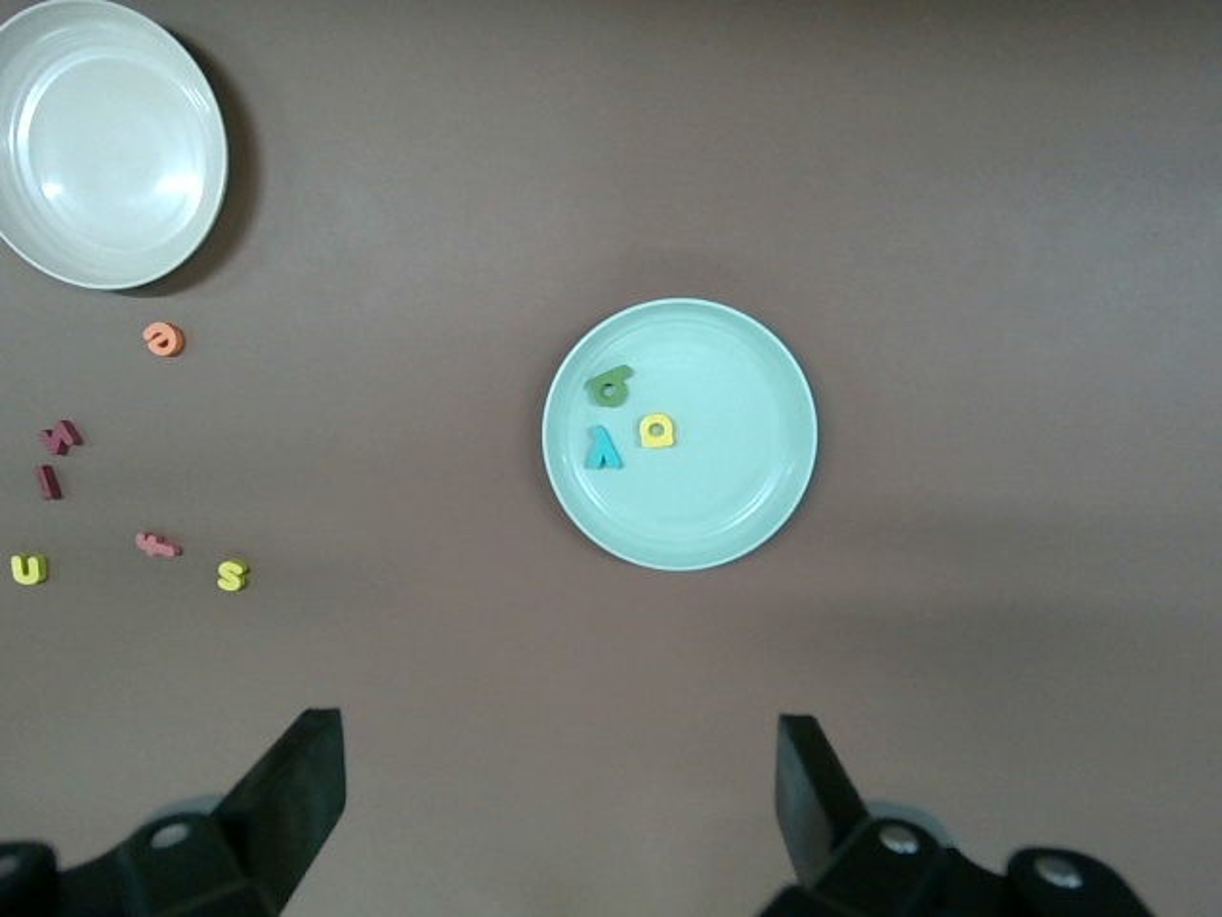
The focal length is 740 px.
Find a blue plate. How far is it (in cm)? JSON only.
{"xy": [690, 505], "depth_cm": 56.4}
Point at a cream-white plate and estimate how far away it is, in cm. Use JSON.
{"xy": [117, 153], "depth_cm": 54.6}
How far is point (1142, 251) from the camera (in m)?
0.516
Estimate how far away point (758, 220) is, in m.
0.532
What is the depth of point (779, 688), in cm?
58.6
